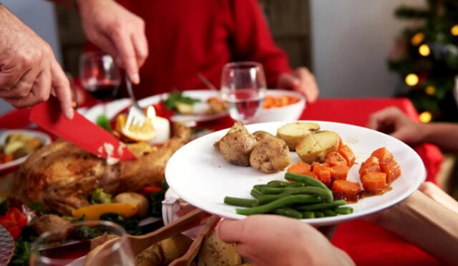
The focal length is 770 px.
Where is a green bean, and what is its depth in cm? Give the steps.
Location: (274, 205)
Opposite edges: (237, 213), (309, 196)
Size in pixels = √((309 − 237)² + (213 − 196)²) = 74 px
Physical size ≈ 7.8 cm
Distance from the camera = focal length × physical size / size in pixels = 770 × 7.8 / 74 = 81.2 cm
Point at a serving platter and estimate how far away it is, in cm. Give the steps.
Location: (238, 181)
Opposite edges: (165, 175), (423, 166)
Size in pixels = √((423 − 165)² + (175 − 166)²) = 258 px
Physical size ≈ 29.1 cm
Distance from the camera = focal length × physical size / size in pixels = 770 × 29.1 / 258 = 86.8 cm
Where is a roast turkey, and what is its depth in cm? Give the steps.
Location: (90, 173)
Opposite edges: (16, 187), (187, 140)
Size in pixels = √((187 − 16)² + (187 − 140)²) = 177 px
Physical size ≈ 25.4 cm
Distance from the camera = focal length × physical size / size in pixels = 770 × 25.4 / 177 = 110.5 cm
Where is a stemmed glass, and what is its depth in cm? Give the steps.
Location: (99, 76)
Opposite edges: (89, 52), (105, 113)
Size in pixels = √((105 − 89)² + (113 − 52)²) = 63 px
Physical size ≈ 12.1 cm
Distance from the camera = focal length × physical size / size in pixels = 770 × 12.1 / 63 = 147.9 cm
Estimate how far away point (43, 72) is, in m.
1.030
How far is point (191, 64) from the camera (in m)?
2.009
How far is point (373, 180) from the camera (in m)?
0.825
